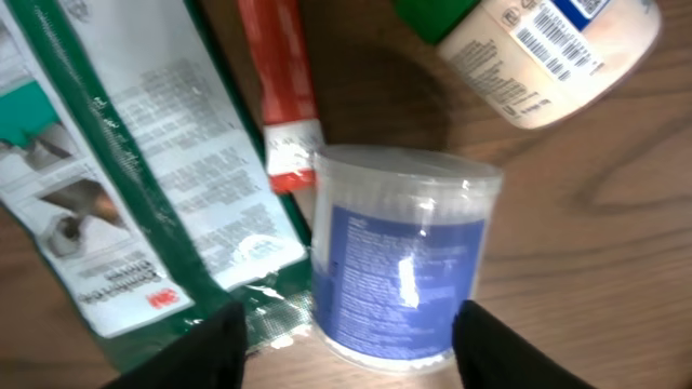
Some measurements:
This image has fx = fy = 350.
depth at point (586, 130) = 19.5 cm
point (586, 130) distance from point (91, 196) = 26.5 cm
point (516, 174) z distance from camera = 19.9 cm
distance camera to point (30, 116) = 16.2 cm
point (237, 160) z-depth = 17.8 cm
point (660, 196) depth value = 20.6 cm
